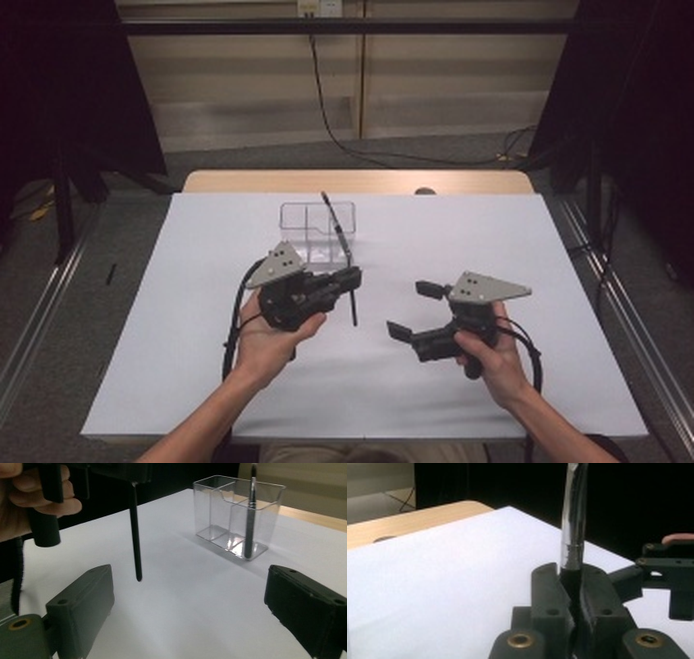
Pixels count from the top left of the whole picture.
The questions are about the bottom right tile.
Let me know the depth of the makeup brush located at column 574, row 490. Answer in cm.
Answer:
8.7 cm or so.
Let me know the depth of the spot at pixel column 592, row 487. Answer in cm.
Answer:
103.1 cm or so.
Let me know the depth of the spot at pixel column 445, row 500. Answer in cm.
Answer:
148.6 cm or so.
